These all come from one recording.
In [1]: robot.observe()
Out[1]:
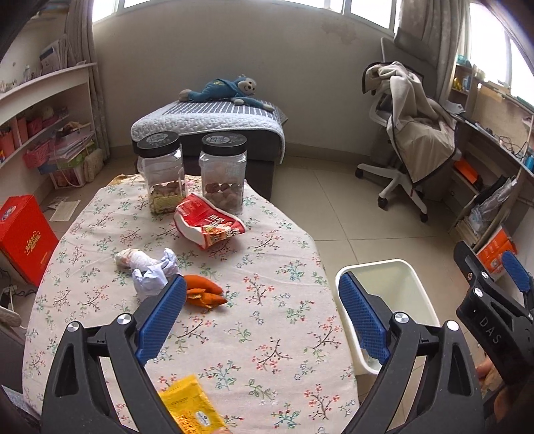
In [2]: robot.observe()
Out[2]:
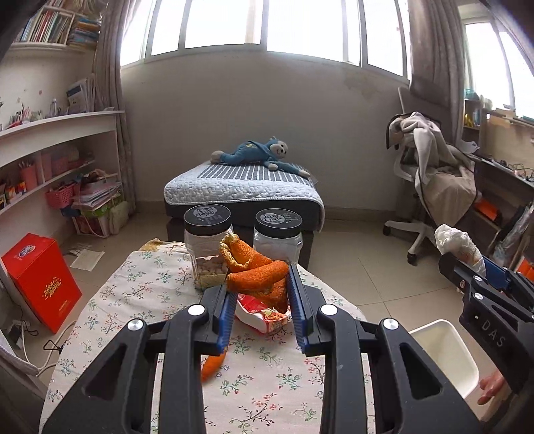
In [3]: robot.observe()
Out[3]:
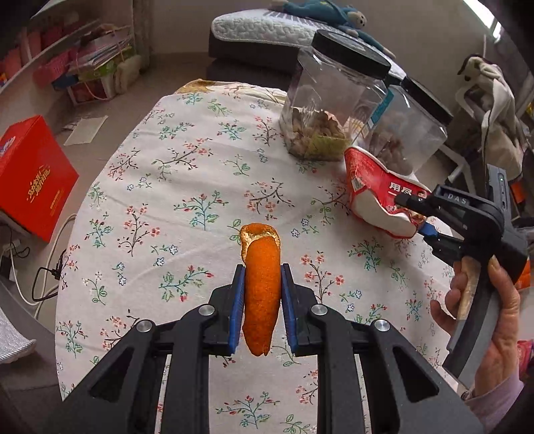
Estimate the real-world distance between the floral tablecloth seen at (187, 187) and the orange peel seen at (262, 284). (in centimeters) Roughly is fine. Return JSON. {"estimate_cm": 16}
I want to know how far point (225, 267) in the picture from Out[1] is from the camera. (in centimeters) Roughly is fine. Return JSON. {"estimate_cm": 35}
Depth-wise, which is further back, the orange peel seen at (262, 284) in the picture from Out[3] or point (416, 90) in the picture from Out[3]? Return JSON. {"estimate": "point (416, 90) in the picture from Out[3]"}
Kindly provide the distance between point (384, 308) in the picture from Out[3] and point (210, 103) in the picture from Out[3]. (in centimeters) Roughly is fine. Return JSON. {"estimate_cm": 38}
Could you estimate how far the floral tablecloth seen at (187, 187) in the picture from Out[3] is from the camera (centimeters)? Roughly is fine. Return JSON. {"estimate_cm": 22}
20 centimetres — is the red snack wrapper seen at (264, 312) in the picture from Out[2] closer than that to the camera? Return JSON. {"estimate": false}
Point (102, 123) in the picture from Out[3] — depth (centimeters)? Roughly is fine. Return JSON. {"estimate_cm": 59}
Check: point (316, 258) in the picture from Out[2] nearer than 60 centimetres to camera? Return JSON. {"estimate": false}
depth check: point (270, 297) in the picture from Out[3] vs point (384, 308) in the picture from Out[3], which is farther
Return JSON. {"estimate": "point (384, 308) in the picture from Out[3]"}
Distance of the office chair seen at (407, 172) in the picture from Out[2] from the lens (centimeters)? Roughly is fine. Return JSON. {"estimate_cm": 97}
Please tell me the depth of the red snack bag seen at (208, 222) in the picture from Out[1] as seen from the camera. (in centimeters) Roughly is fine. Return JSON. {"estimate_cm": 38}
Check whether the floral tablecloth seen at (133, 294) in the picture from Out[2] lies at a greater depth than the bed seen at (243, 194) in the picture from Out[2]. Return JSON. {"estimate": false}
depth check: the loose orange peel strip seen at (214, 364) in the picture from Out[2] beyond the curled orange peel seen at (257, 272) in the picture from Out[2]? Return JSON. {"estimate": true}
